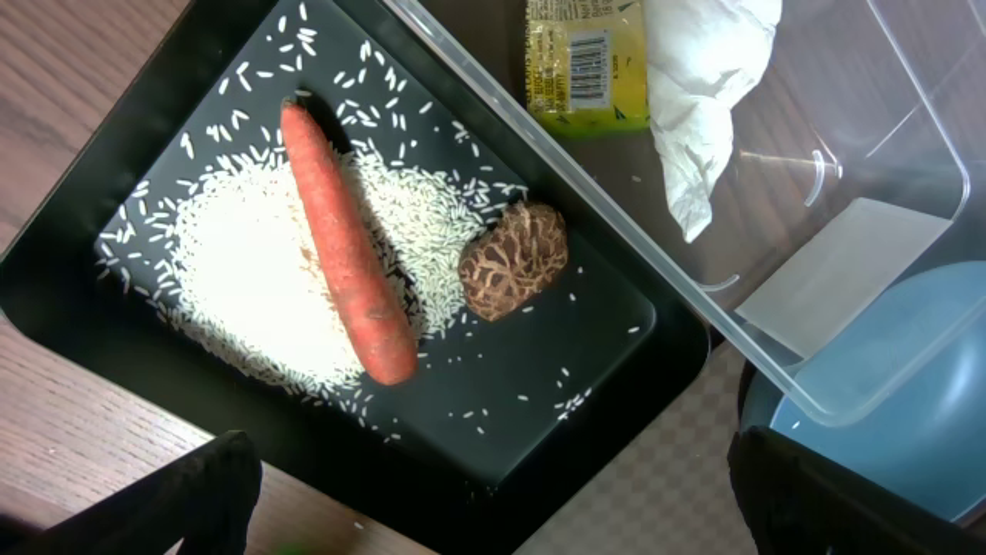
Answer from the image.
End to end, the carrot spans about 13 centimetres.
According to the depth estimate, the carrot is 22 centimetres from the camera.
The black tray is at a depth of 23 centimetres.
